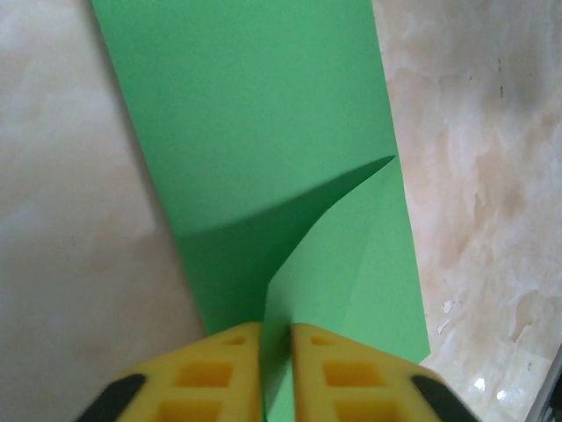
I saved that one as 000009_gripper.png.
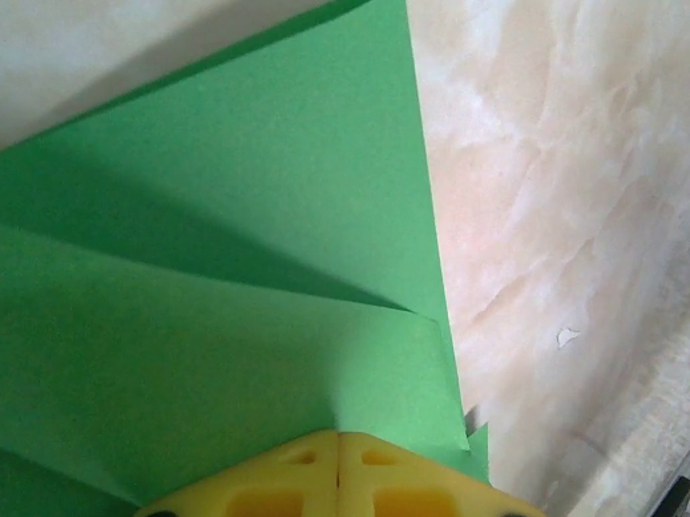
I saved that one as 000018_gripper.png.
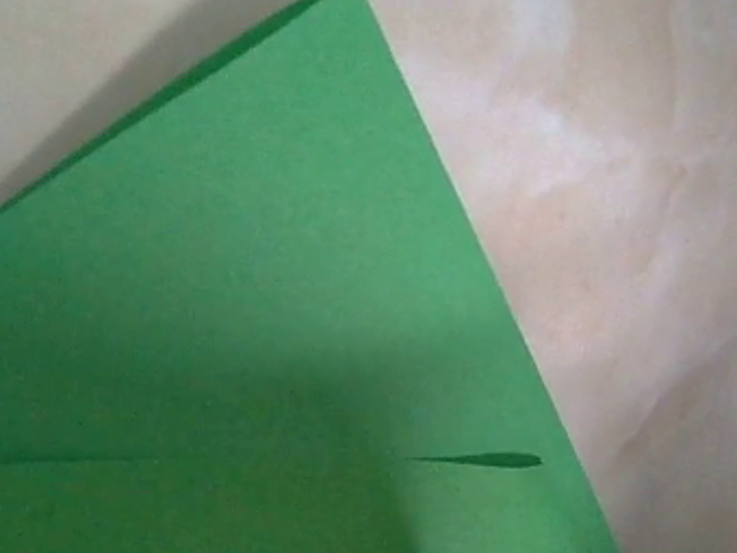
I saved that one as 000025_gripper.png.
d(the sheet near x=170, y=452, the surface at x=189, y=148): 2.3 cm.
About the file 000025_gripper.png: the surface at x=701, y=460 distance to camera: 12.6 cm.
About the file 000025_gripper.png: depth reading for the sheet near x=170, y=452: 6.7 cm.
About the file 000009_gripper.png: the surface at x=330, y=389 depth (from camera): 6.1 cm.
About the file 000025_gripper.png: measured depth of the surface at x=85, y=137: 6.5 cm.
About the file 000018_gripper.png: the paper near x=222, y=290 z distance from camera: 6.7 cm.
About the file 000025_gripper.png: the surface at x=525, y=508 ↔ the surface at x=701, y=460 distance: 4.6 cm.
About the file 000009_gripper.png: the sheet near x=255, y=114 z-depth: 10.2 cm.
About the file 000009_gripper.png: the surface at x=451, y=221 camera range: 16.9 cm.
